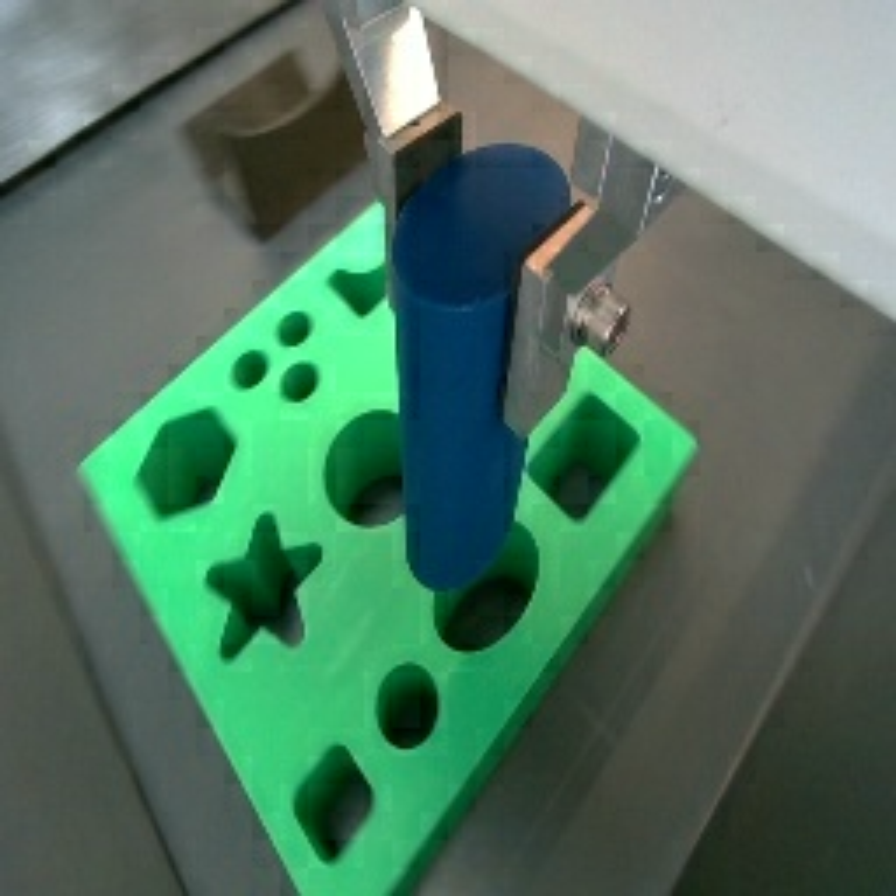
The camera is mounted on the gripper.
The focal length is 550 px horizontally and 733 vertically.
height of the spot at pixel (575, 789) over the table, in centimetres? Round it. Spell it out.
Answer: Zero centimetres.
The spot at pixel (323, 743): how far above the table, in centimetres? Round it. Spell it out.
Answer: Five centimetres.
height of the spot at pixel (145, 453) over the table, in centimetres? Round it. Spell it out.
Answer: Five centimetres.
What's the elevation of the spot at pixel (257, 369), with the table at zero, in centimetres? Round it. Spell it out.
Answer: Four centimetres.
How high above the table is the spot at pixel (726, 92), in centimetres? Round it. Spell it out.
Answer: Twenty-four centimetres.
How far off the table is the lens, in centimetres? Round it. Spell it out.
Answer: Twenty-eight centimetres.
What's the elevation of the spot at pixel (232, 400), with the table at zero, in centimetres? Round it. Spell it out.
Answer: Five centimetres.
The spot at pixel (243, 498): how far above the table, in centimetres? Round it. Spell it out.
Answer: Five centimetres.
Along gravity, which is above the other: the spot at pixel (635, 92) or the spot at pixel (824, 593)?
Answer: The spot at pixel (635, 92).
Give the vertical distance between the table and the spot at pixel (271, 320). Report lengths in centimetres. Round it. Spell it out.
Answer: Five centimetres.
